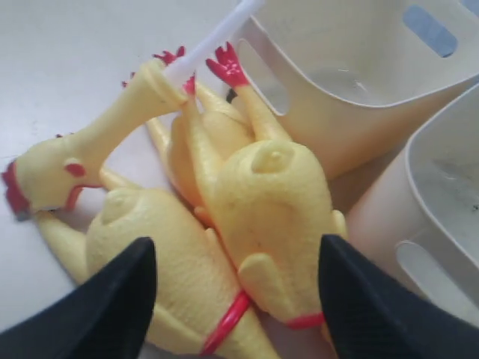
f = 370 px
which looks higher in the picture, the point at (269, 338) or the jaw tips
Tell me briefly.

The jaw tips are higher in the picture.

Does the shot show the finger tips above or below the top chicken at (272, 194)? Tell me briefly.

The finger tips appear below the top chicken at (272, 194) in the shot.

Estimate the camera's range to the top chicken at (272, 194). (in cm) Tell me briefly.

22.4 centimetres from the camera.

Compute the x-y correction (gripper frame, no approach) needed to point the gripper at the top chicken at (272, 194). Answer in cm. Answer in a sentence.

The sideways and vertical offset from the gripper's axis to the top chicken at (272, 194) is 2.3 centimetres right and 2.4 centimetres down.

